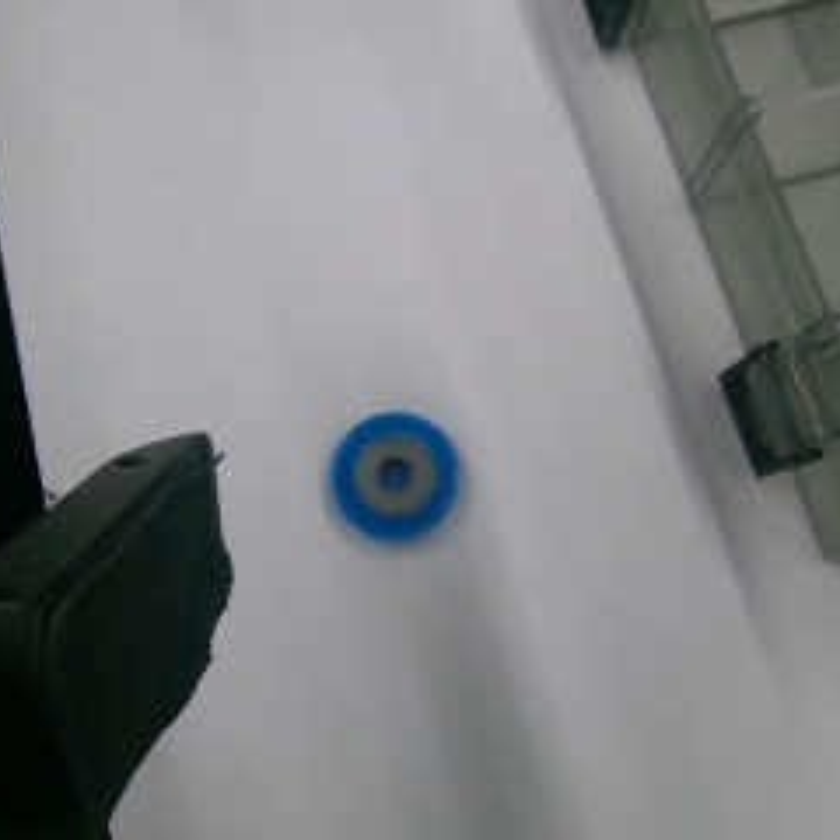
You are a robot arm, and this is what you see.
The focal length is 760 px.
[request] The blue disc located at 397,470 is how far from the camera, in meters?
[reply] 0.174
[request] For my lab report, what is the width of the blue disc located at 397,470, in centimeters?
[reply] 2.9
